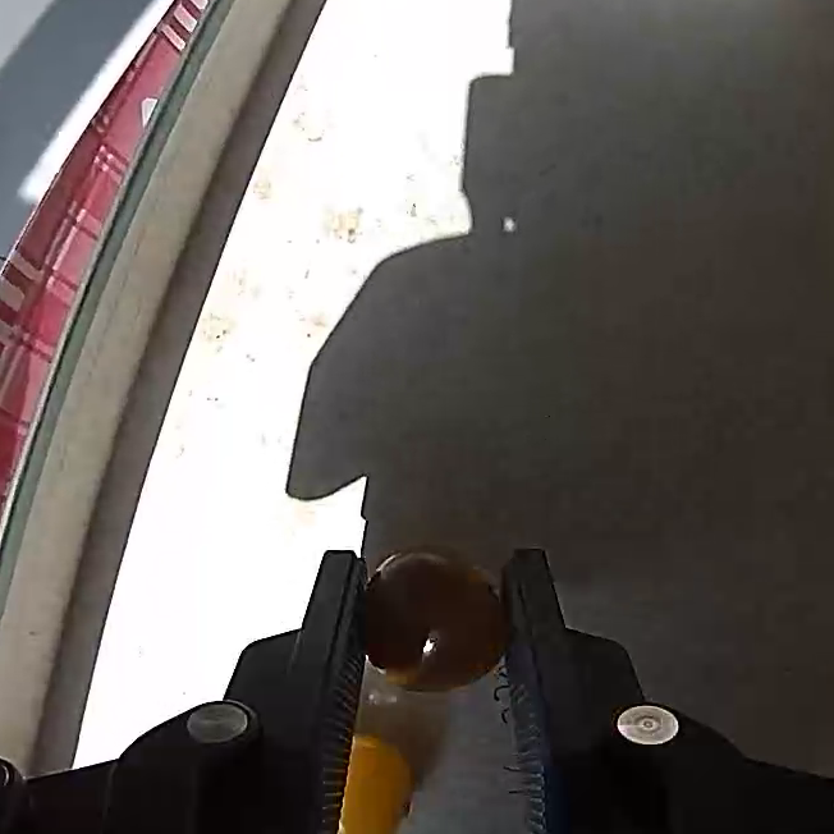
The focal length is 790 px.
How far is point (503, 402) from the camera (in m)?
0.15
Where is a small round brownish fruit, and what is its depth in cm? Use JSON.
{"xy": [430, 608], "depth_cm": 11.1}
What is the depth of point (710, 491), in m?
0.14
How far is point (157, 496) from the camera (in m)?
0.14
